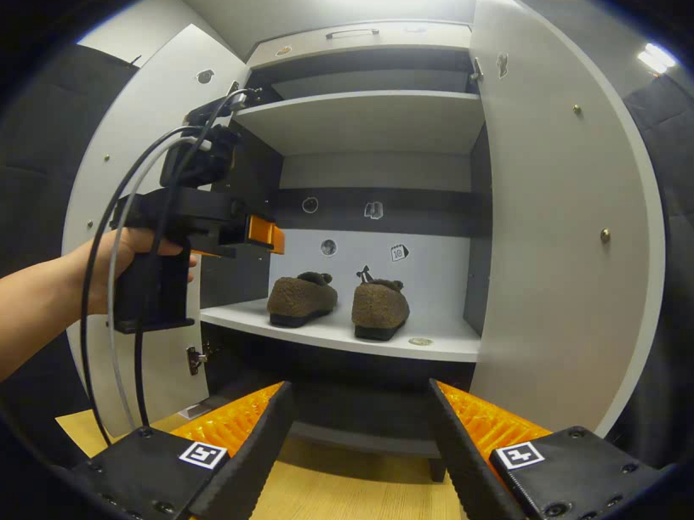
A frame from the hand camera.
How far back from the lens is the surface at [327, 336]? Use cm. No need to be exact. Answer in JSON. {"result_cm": 38}
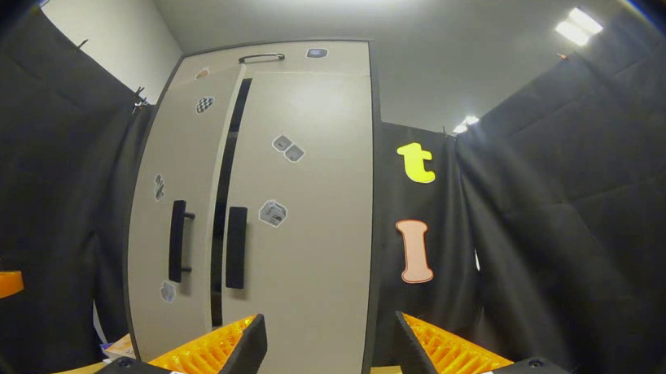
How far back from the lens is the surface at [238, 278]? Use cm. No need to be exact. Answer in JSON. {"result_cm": 32}
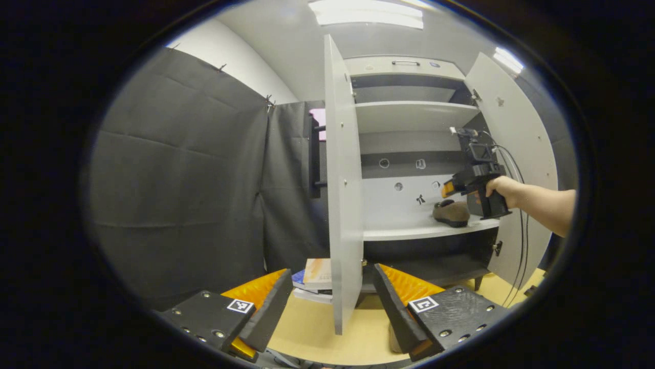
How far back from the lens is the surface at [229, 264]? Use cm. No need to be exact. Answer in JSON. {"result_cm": 78}
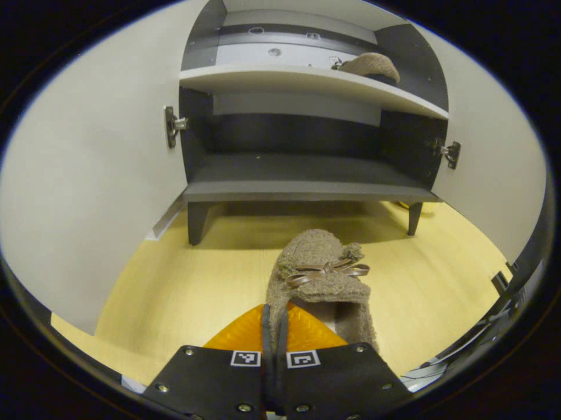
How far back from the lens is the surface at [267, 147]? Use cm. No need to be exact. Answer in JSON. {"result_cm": 41}
